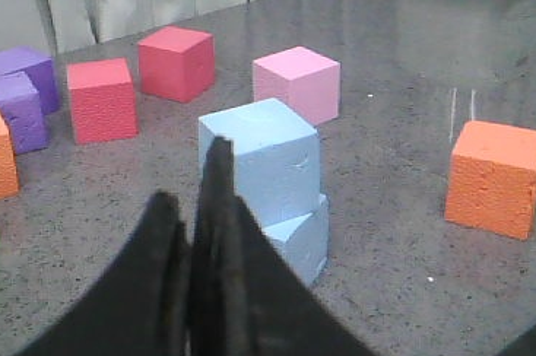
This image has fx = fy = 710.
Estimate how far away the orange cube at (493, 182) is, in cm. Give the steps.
Actual span ≈ 8.2 cm
Edges: (485, 228), (504, 124)
Apparent span = √((504 - 485)² + (228 - 124)²) = 106 px
Distance = focal length · actual span / apparent span = 710 · 8.2 / 106 = 54.9 cm
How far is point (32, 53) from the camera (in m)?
0.758
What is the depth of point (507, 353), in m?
0.441
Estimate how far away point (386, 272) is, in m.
0.504
